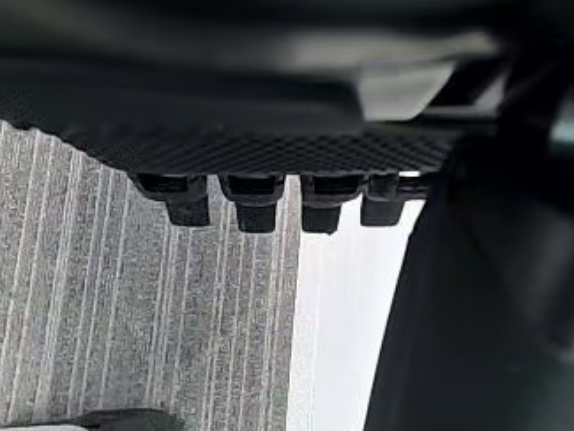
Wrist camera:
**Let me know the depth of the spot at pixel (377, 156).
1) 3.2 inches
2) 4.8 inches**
1) 3.2 inches

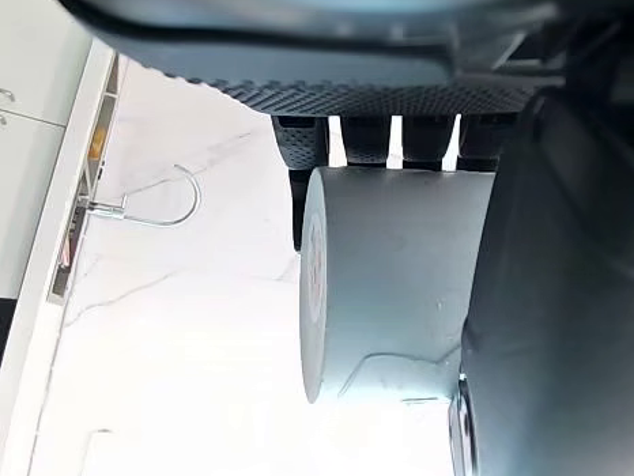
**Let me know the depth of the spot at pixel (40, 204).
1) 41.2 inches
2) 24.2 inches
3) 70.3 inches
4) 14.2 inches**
1) 41.2 inches

